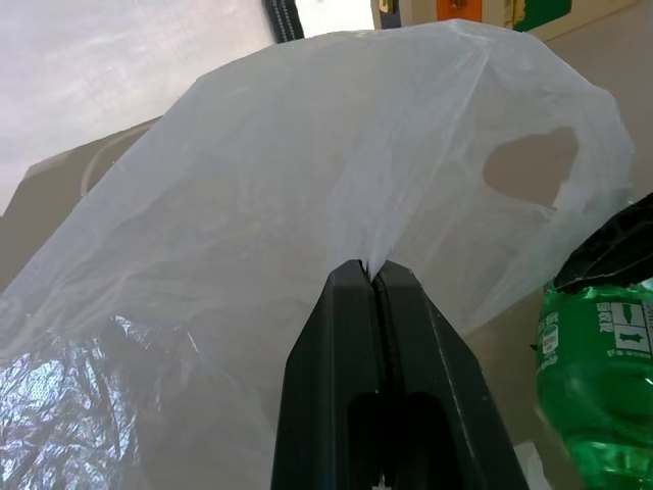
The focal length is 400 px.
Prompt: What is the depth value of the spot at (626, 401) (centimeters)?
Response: 14 cm

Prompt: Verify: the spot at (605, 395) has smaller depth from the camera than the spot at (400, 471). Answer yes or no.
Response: No

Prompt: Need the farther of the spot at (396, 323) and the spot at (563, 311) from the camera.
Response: The spot at (563, 311)

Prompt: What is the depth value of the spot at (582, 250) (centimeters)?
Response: 17 cm

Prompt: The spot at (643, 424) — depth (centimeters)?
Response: 14 cm

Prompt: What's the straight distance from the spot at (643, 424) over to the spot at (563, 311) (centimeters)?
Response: 5 cm

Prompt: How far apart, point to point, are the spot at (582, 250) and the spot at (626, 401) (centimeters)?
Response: 6 cm

